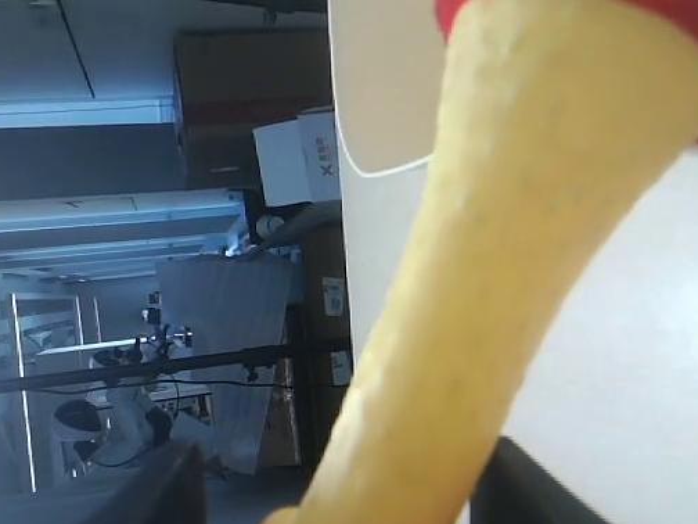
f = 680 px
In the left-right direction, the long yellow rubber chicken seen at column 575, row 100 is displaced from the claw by 33 millimetres right.
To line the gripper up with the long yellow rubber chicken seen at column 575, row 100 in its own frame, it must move 65 millimetres up.
